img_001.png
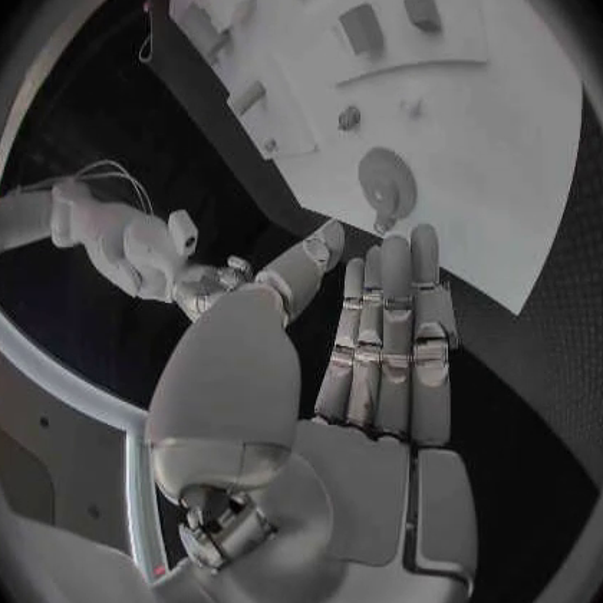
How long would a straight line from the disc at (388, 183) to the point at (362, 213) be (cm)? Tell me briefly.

About 9 centimeters.

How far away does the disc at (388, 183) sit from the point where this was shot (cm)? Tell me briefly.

It's about 14 centimeters away.

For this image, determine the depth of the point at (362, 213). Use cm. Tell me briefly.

Around 24 centimeters.

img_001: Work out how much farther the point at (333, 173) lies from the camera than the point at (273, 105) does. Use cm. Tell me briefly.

4 centimeters.

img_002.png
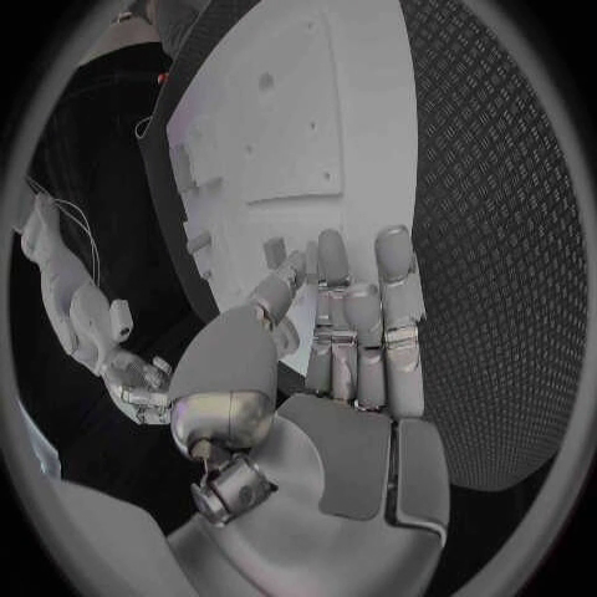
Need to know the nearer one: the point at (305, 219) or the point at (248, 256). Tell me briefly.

It's the point at (305, 219).

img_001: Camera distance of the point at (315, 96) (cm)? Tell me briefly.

Approximately 14 centimeters.

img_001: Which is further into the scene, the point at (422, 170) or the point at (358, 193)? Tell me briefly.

The point at (358, 193) is deeper.

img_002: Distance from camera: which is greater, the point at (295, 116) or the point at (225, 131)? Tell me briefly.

The point at (225, 131) is further.

